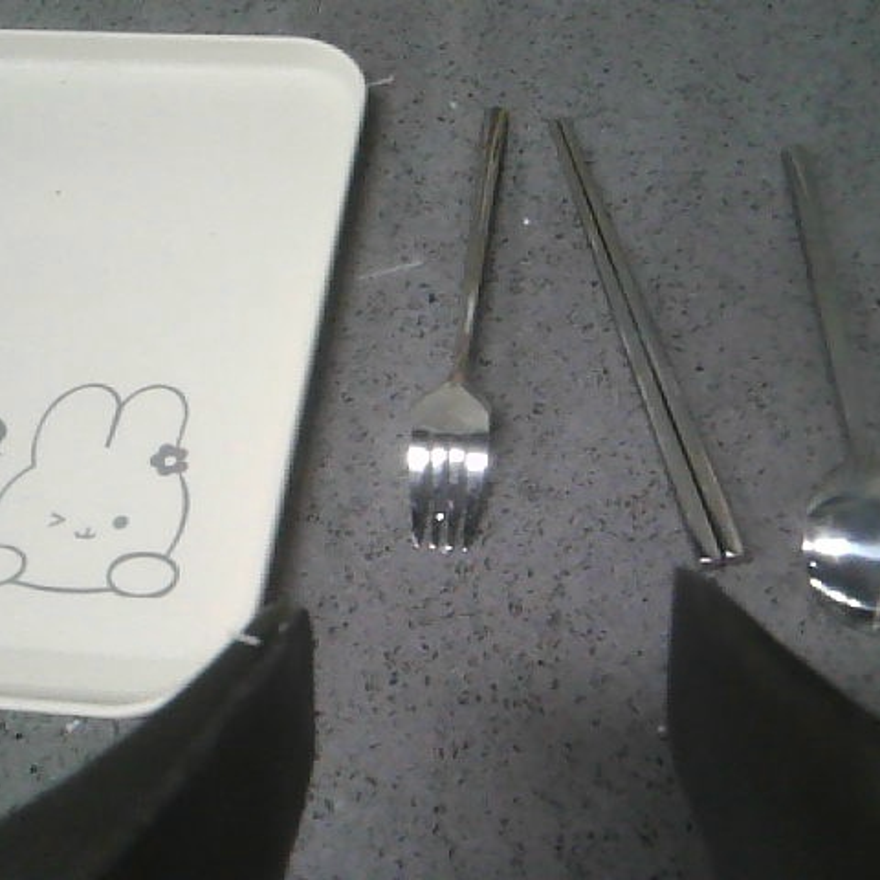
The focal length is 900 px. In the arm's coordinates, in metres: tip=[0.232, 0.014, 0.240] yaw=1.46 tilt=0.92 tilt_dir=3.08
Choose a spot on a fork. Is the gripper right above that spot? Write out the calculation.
Fork: pixel (453, 420)
Spot straight below the gripper: (536, 821)
Offset right in the image ≈ -0.021 m
Offset up in the image ≈ 0.116 m
Image right, in the arm's axes = (cos(yaw), sin(yaw)) = (cos(1.46), sin(1.46)) = (0.111, 0.994)
Image up, in the arm's axes = (-sin(yaw), cos(yaw)) = (-0.994, 0.111)
Move = offset right * image right + offset up * image up = -0.021 * (0.111, 0.994) + 0.116 * (-0.994, 0.111) = (-0.118, -0.008) m
New position = tip + move = (0.232, 0.014) + (-0.118, -0.008) = (0.114, 0.006) m
Length of the move = sqrt((-0.118)^2 + (-0.008)^2) = 0.118 m
Lined up (within 0.02 m)? 0.118 >= 0.02, so no
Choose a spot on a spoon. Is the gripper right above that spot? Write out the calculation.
Spoon: pixel (869, 539)
Spot straight below the gripper: (536, 821)
Offset right in the image ≈ 0.098 m
Offset up in the image ≈ 0.072 m
Image right, in the arm's axes = (cos(yaw), sin(yaw)) = (cos(1.46), sin(1.46)) = (0.111, 0.994)
Image up, in the arm's axes = (-sin(yaw), cos(yaw)) = (-0.994, 0.111)
Move = offset right * image right + offset up * image up = 0.098 * (0.111, 0.994) + 0.072 * (-0.994, 0.111) = (-0.061, 0.105) m
New position = tip + move = (0.232, 0.014) + (-0.061, 0.105) = (0.171, 0.119) m
Length of the move = sqrt((-0.061)^2 + 0.105^2) = 0.121 m
Lined up (within 0.02 m)? 0.121 >= 0.02, so no
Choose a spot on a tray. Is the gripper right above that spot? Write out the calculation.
Tray: pixel (120, 200)
Spot straight below the gripper: (536, 821)
Offset right in the image ≈ -0.147 m
Offset up in the image ≈ 0.216 m
Image right, in the arm's axes = (cos(yaw), sin(yaw)) = (cos(1.46), sin(1.46)) = (0.111, 0.994)
Image up, in the arm's axes = (-sin(yaw), cos(yaw)) = (-0.994, 0.111)
Move = offset right * image right + offset up * image up = -0.147 * (0.111, 0.994) + 0.216 * (-0.994, 0.111) = (-0.231, -0.122) m
New position = tip + move = (0.232, 0.014) + (-0.231, -0.122) = (0.001, -0.108) m
Length of the move = sqrt((-0.231)^2 + (-0.122)^2) = 0.261 m
Lined up (within 0.02 m)? 0.261 >= 0.02, so no
